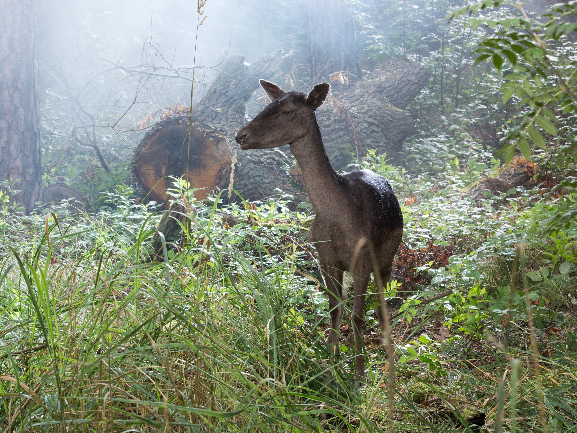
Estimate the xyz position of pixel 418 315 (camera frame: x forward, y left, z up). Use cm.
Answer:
(356, -100, -76)

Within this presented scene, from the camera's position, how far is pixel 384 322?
3.32 feet

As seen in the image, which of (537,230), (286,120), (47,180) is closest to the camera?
(286,120)

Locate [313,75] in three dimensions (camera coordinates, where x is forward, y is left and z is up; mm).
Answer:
(13302, -706, 4015)

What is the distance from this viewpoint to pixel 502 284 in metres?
3.56

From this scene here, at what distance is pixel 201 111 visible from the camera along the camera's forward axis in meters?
7.95

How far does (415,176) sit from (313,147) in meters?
6.59

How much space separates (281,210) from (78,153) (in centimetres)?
825

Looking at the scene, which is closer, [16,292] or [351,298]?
[16,292]

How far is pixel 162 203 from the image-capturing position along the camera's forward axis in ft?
18.0

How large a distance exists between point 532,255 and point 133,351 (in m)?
3.30

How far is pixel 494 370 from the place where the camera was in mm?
2434

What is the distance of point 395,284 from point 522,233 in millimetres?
1267

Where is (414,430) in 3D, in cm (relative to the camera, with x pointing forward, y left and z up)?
(189, -51, -87)

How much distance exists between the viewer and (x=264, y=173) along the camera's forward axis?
695 cm

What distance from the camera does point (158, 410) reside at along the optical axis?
1594 millimetres

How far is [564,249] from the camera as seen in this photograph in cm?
323

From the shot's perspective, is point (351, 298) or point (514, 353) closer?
point (514, 353)

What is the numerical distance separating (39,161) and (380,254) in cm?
661

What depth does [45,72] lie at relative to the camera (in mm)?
15326

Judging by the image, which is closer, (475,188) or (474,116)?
(475,188)

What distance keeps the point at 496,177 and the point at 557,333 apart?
4.23m

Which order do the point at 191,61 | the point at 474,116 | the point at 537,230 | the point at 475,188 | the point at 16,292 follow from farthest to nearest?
the point at 191,61 > the point at 474,116 > the point at 475,188 > the point at 537,230 > the point at 16,292
